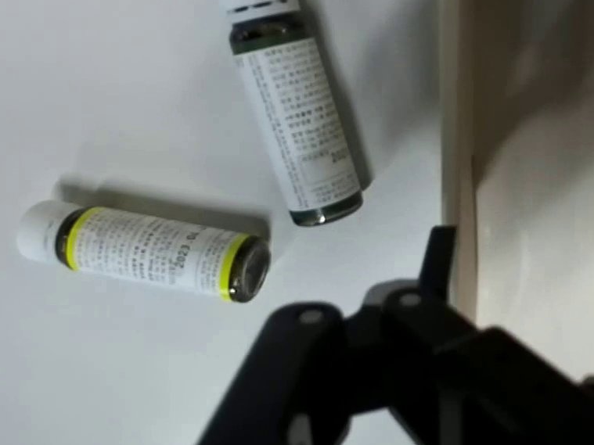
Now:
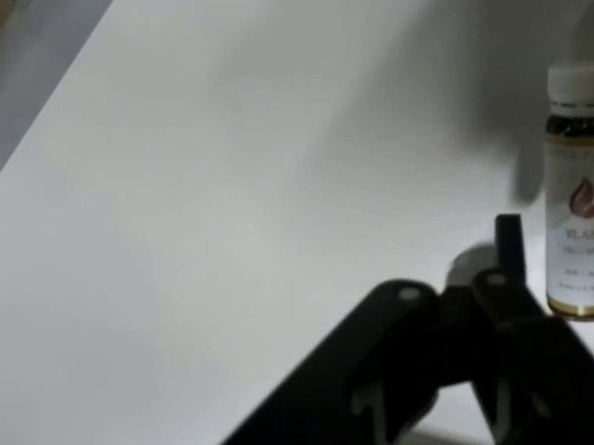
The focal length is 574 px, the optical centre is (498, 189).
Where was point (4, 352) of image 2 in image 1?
out of view
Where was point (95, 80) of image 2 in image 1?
out of view
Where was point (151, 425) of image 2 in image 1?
out of view
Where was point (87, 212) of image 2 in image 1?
out of view
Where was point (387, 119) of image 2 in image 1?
out of view
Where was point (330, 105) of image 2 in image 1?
out of view
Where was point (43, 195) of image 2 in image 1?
out of view
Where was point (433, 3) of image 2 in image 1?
out of view
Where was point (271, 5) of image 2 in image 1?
out of view
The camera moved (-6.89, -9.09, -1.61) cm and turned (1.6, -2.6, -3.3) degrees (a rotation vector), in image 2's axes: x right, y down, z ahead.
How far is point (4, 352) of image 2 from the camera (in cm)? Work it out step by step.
Match in image 1: out of view, so can't triangulate
Depth by eye: about 24.7 cm
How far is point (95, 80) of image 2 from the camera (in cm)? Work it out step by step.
Match in image 1: out of view, so can't triangulate
Depth by eye: about 20.3 cm
